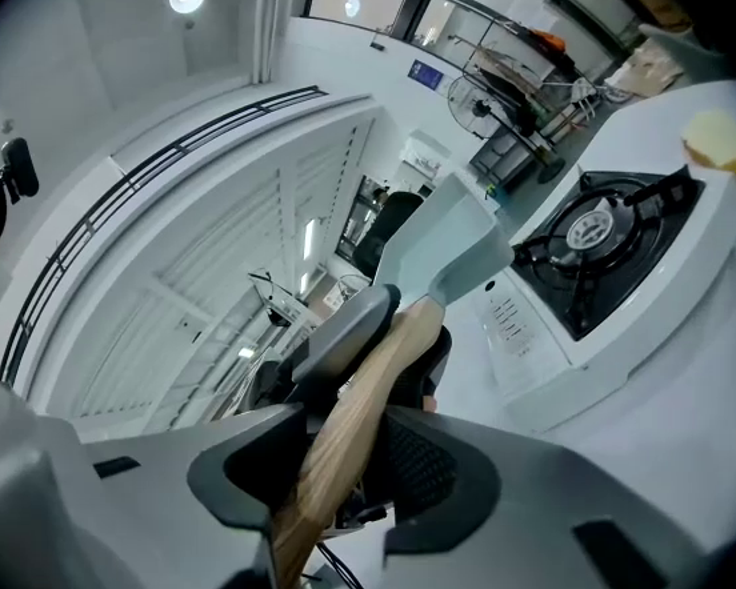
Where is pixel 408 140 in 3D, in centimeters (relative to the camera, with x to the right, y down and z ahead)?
(65.6, -233.4, 267.3)

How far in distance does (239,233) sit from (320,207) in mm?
2107

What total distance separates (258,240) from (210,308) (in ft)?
4.216

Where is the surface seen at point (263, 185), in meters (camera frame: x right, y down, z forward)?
(-1.236, -1.341, 2.100)

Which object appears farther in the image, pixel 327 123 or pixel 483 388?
pixel 327 123

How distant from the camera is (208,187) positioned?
120.0 centimetres

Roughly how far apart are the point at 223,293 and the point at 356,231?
344.0 cm

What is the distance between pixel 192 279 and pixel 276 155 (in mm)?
1713

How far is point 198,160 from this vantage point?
1137 millimetres

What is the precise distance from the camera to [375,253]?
778 millimetres

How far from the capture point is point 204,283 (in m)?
2.145

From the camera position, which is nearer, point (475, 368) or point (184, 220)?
point (475, 368)

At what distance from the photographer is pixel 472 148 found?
8.062 feet

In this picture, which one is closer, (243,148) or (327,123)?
(243,148)

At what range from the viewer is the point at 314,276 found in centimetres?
487.2

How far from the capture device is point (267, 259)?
3308 millimetres

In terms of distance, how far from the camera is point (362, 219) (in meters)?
4.810
